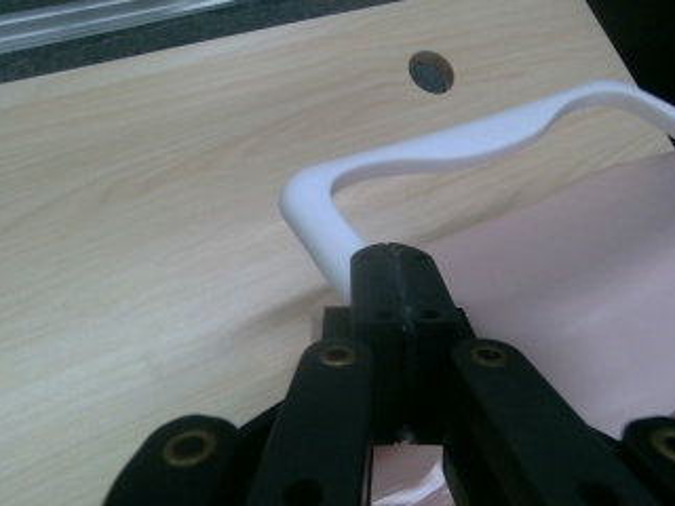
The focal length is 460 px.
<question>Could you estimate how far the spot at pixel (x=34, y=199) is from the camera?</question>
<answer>Estimated at 13 in.</answer>
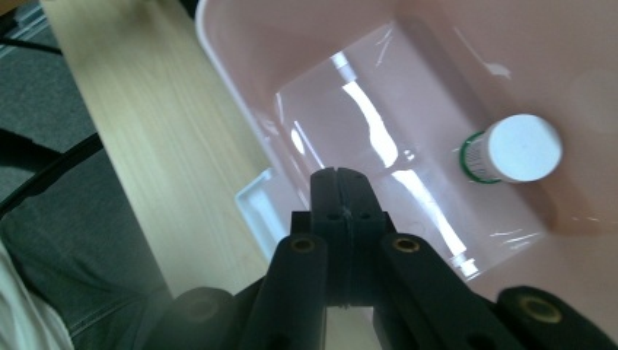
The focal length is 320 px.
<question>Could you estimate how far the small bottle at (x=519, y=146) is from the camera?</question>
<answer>Estimated at 7 in.</answer>
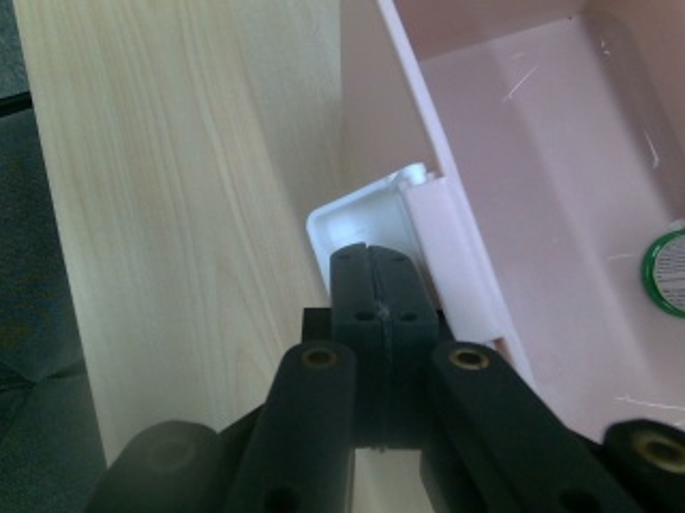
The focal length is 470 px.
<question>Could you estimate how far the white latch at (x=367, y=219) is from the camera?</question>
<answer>Estimated at 4 in.</answer>
